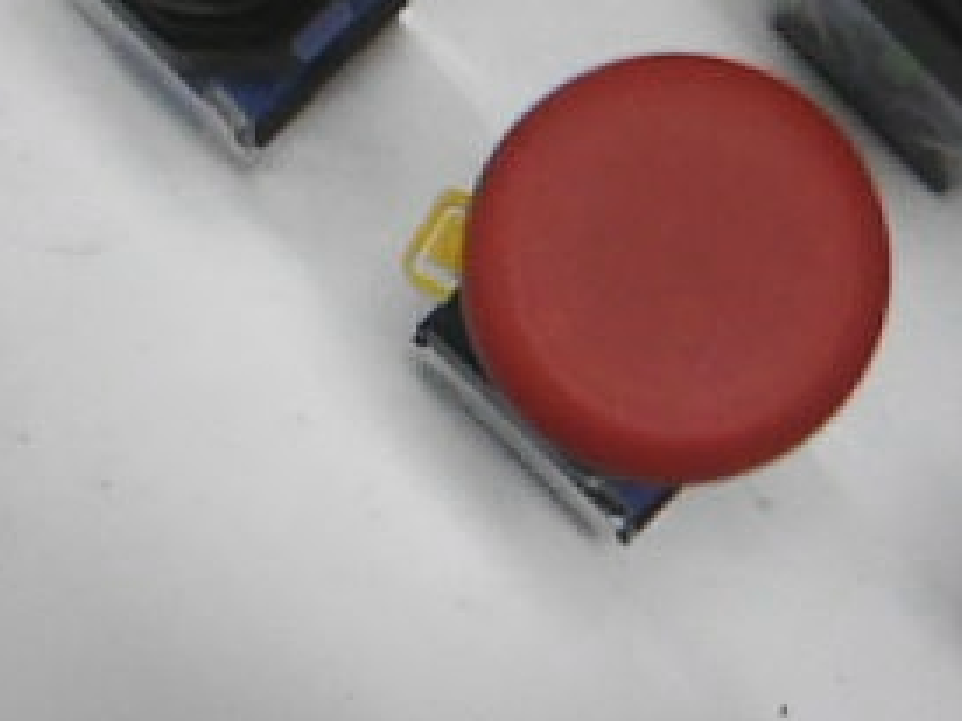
Query: how wide the red button at x=676, y=274 is? Roughly is fine. Tell me briefly.
Result: Probably around 38 mm.
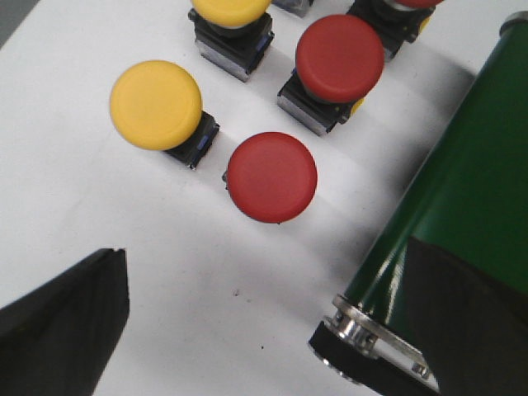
Query: how wide the yellow button at x=157, y=98 is? Roughly is fine. Tell me briefly.
Result: Probably around 37 mm.
